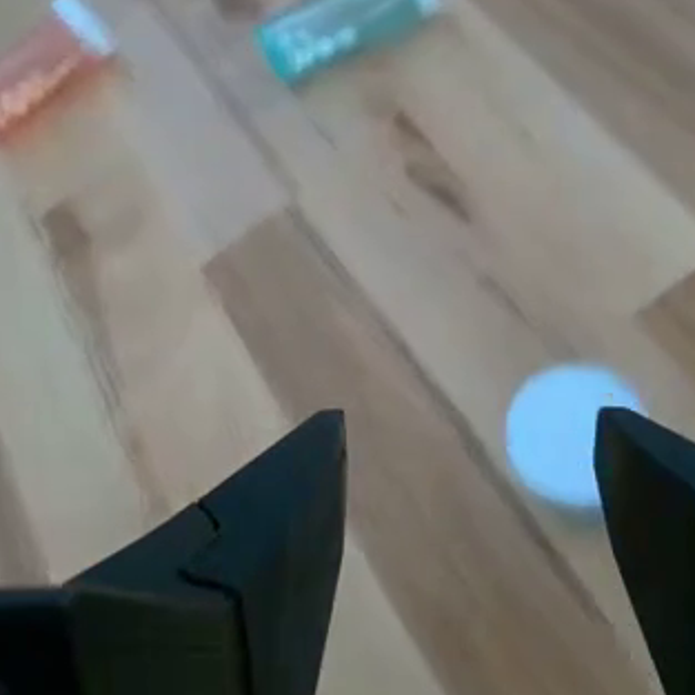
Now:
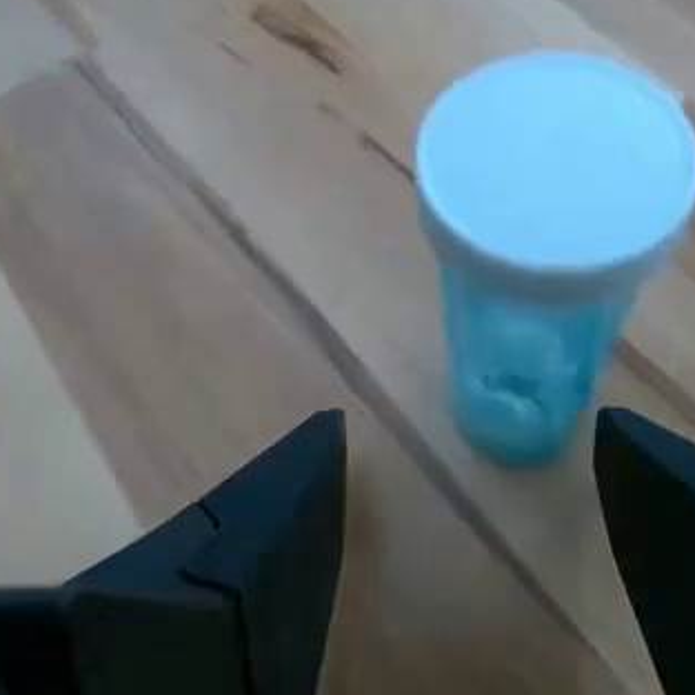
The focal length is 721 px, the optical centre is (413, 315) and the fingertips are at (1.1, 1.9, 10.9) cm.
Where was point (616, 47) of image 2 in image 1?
[674, 202]
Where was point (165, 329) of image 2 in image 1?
[362, 419]
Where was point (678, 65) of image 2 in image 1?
out of view
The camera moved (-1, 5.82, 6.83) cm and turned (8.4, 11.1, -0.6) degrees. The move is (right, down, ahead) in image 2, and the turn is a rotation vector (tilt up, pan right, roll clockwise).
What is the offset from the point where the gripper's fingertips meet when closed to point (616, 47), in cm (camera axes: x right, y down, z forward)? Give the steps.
Same point in image 1: (674, 202)
Lens distortion: small
Corrected for the turn = (674, 202) rotated by (-8.4, -11.1, 0.6) degrees = (523, 314)
Shift in y = 314 - 47 = 267 px
Pixels from centre = 314 - 315 = -1 px
Depth = (focal length * move down - pixels from centre * move ahead) / shift = (721 * 5.82 - (-1) * 6.83) / 267 = (4196.22 - (-6.83)) / 267 = 4203.05 / 267 = 15.7 cm
Right of the camera = (x - centre x) * depth / focal length = (616 - 413) * 15.7 / 721 = 4.4 cm
Down from the camera = (y - centre y) * depth / focal length = (47 - 315) * 15.7 / 721 = -5.8 cm
Offset = (right, down, depth) - fingertips = (4.4, -5.8, 15.7) - (1.1, 1.9, 10.9) = (3.3, -7.7, 4.8) cm
Is that point where the fingertips would close? no
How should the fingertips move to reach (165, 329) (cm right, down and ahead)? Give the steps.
Same point in image 1: (362, 419)
Lens distortion: small
Corrected for the turn = (362, 419) rotated by (-8.4, -11.1, 0.6) degrees = (212, 535)
Shift in y = 535 - 329 = 206 px
Pixels from centre = 535 - 315 = 220 px
Depth = (focal length * move down - pixels from centre * move ahead) / shift = (721 * 5.82 - 220 * 6.83) / 206 = (4196.22 - 1502.6) / 206 = 2693.62 / 206 = 13.1 cm
Right of the camera = (x - centre x) * depth / focal length = (165 - 413) * 13.1 / 721 = -4.5 cm
Down from the camera = (y - centre y) * depth / focal length = (329 - 315) * 13.1 / 721 = 0.3 cm
Offset = (right, down, depth) - fingertips = (-4.5, 0.3, 13.1) - (1.1, 1.9, 10.9) = (-5.6, -1.6, 2.2) cm
Is that point where the fingertips would close? no
